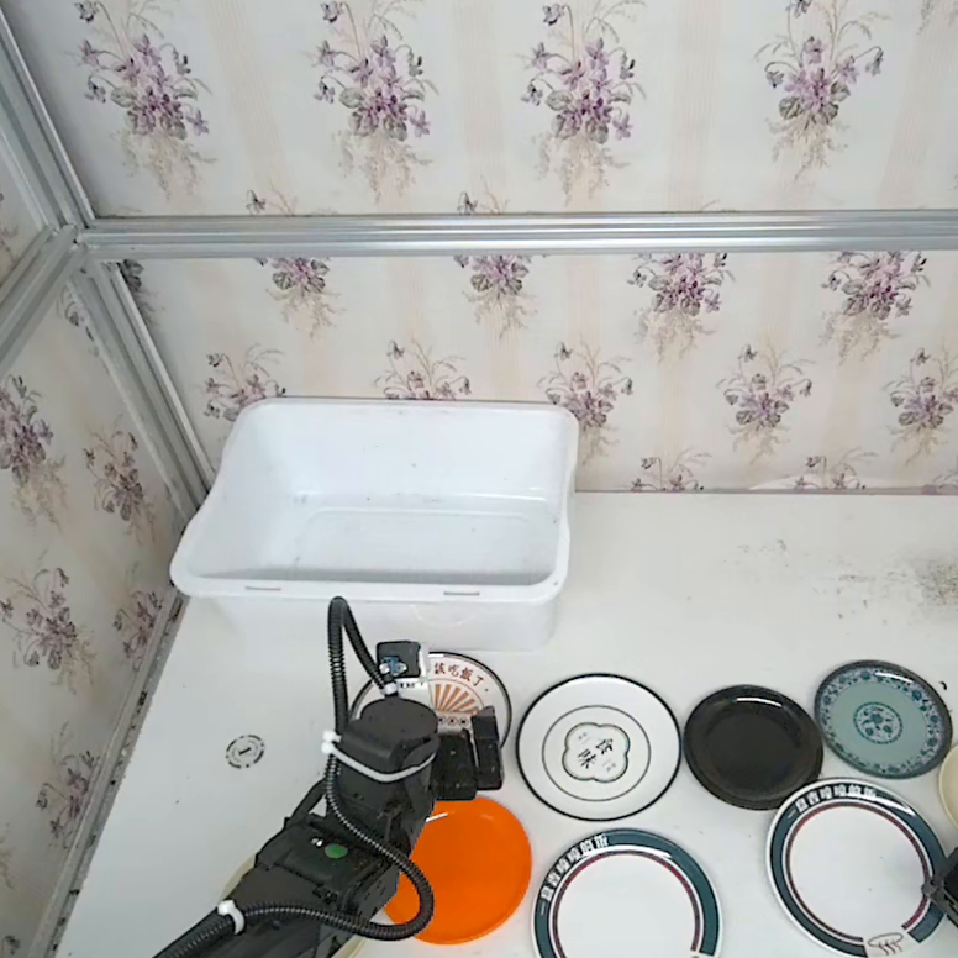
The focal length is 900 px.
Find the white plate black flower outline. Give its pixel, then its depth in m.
(594, 746), 0.982 m
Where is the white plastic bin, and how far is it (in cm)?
(438, 526), 119.8 cm
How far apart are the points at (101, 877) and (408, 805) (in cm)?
45.4
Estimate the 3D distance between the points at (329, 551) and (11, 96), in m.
0.554
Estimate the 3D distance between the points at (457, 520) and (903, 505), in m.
0.613
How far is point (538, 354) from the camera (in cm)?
116.0
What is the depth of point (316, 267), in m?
1.071
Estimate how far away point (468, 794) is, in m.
0.773
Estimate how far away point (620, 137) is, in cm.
95.9
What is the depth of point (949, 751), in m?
0.974
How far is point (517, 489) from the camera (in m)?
1.211
